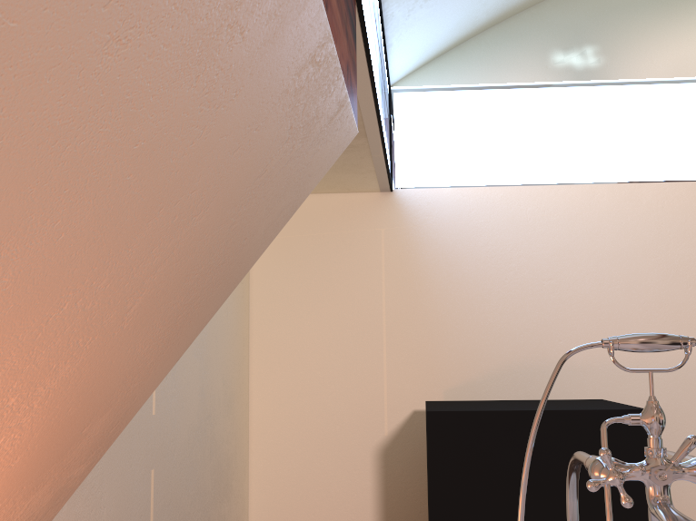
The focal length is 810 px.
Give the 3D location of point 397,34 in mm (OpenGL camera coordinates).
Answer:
(245, 1112, -3986)

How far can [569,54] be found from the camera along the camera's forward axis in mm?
4547

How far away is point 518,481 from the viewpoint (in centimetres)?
315

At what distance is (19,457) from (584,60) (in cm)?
390

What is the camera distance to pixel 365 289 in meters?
4.42

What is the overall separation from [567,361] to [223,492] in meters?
1.90

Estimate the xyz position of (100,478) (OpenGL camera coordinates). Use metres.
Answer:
(-0.73, -0.64, -2.37)

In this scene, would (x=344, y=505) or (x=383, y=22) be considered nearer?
(x=383, y=22)

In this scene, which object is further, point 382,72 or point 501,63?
point 501,63

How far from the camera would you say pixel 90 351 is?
56.6 inches

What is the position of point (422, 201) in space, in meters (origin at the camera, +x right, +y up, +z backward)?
(0.41, 0.33, -4.47)

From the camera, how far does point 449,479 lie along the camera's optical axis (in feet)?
10.4

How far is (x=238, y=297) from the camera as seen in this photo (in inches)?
166

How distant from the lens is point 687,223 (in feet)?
14.2

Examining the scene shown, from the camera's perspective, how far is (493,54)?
4585 millimetres

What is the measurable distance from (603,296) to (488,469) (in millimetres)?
1537

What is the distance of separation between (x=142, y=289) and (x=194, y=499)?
212cm

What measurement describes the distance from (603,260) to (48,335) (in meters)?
3.60

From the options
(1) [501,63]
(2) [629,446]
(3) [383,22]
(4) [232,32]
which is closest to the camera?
(4) [232,32]

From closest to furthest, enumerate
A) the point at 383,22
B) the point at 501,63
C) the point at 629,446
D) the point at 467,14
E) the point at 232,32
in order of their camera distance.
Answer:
the point at 232,32, the point at 629,446, the point at 383,22, the point at 467,14, the point at 501,63

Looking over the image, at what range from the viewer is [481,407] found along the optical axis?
11.3ft

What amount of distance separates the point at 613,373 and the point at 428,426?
4.94 ft

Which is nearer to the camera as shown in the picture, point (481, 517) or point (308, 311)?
point (481, 517)
